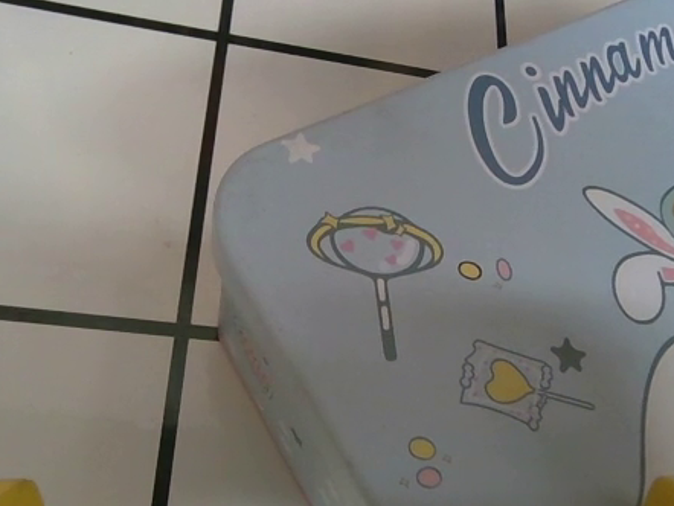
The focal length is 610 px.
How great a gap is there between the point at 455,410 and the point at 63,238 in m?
0.122

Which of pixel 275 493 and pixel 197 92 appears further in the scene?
pixel 197 92

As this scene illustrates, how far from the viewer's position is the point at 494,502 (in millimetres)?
88

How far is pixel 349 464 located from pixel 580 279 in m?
0.051

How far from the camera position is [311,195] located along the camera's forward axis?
101 millimetres

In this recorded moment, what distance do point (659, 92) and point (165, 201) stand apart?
127mm

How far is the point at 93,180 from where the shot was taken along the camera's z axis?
17.3 centimetres

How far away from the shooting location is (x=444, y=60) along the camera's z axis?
217mm

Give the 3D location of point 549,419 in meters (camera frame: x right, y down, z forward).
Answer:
(0.034, 0.027, 0.094)

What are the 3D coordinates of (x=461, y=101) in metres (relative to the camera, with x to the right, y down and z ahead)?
(0.023, -0.028, 0.114)

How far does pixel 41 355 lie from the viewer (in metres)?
0.152

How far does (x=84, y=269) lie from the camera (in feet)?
0.534

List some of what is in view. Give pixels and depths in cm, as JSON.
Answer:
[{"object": "lid", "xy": [490, 317], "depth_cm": 9.9}]

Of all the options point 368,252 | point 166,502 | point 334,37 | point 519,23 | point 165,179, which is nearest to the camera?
point 368,252

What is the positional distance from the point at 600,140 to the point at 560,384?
50 mm

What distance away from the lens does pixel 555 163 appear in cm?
11.3

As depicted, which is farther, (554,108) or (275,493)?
(275,493)

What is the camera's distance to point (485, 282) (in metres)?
0.101
